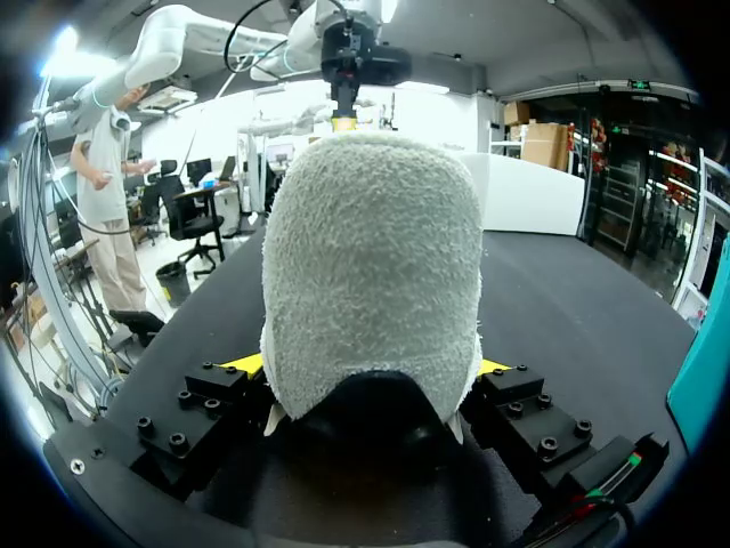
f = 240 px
* **the surface at (x=208, y=313) camera distance:** 0.2 meters.
* **the surface at (x=495, y=131) farther than the surface at (x=192, y=262) by:** 1.9 meters.
* **camera range to the surface at (x=260, y=144):** 1.8 meters.
* **range the surface at (x=495, y=131) to the surface at (x=260, y=144):** 4.5 meters.
* **the surface at (x=376, y=64) z-depth:** 0.2 meters.
* **camera range to the surface at (x=524, y=140):** 2.7 meters.
